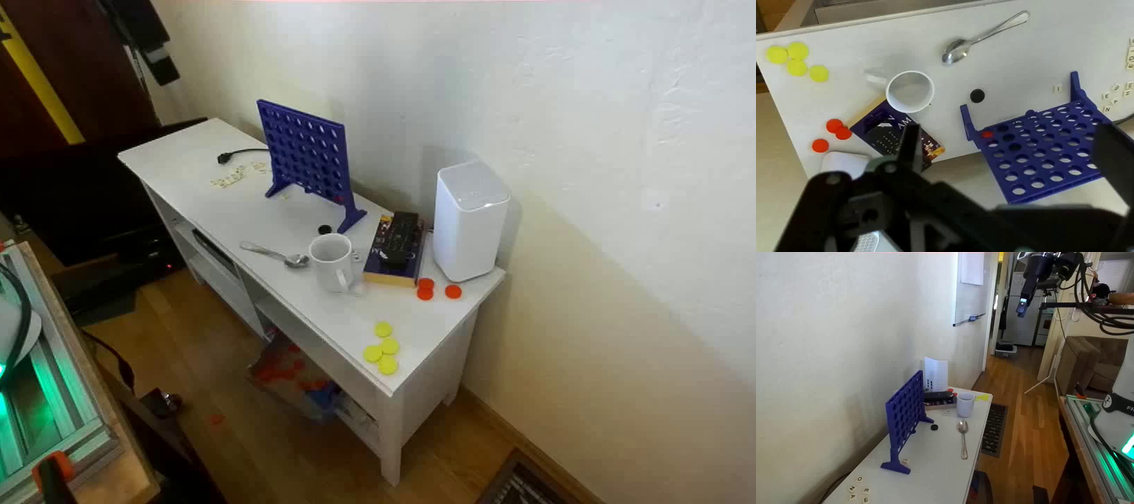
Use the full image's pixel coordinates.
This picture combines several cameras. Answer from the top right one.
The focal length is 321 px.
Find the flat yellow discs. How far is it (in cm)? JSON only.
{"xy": [798, 51], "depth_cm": 56.3}
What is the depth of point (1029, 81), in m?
0.708
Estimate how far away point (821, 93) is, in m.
0.612
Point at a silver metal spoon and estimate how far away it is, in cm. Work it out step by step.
Pixel: (974, 40)
Opposite edges: (941, 59), (1026, 10)
Size in pixels = sqrt((1026 - 941)**2 + (59 - 10)**2) = 98 px
Real size ~ 19.0 cm
Distance from the camera = focal length * real size / size in pixels = 321 * 19.0 / 98 = 62.2 cm
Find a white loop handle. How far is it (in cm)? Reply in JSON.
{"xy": [876, 79], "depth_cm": 54.4}
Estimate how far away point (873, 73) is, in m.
0.563
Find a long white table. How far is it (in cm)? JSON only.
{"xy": [1060, 37], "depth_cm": 67.1}
